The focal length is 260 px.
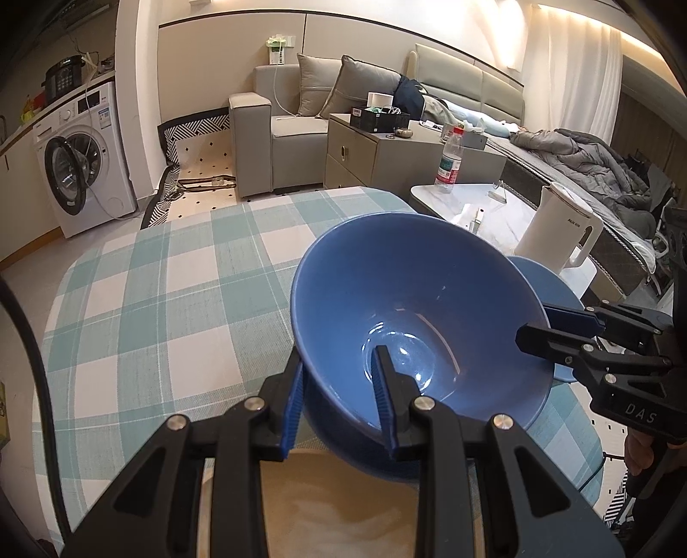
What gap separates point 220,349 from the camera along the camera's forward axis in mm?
248

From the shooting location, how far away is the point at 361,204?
477 mm

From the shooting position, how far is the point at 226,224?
399 millimetres

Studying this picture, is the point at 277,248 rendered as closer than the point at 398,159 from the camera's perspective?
Yes

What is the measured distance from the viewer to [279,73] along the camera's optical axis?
1.294 meters

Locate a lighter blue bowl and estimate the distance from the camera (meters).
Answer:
(541,279), 0.267 meters

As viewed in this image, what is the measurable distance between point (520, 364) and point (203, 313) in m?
0.313

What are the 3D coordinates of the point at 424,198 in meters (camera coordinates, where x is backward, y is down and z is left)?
(-0.733, -0.261, -0.251)

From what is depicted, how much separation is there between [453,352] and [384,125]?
0.797m

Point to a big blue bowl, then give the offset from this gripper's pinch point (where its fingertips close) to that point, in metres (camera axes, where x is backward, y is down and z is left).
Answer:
[412, 301], offset (-0.076, -0.022, -0.058)

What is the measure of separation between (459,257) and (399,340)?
0.265 feet

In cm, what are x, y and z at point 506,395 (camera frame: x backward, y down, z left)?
(-13.4, 7.1, -10.6)

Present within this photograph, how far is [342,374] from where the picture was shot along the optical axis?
0.151 metres

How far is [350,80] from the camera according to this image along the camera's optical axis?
1158 mm

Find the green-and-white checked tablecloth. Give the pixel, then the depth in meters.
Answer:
[171,301], 0.281 meters

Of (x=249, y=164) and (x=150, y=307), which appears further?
(x=249, y=164)

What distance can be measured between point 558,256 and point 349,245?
0.603 meters

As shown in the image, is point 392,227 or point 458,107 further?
point 458,107

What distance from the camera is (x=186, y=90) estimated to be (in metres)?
1.201

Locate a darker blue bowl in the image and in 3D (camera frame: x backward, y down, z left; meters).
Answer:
[343,447], at (-0.127, 0.090, -0.001)

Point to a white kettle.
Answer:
(554,241)

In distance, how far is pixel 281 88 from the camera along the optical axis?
1.377 m

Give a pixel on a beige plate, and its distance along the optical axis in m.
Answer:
[335,507], 0.151 m
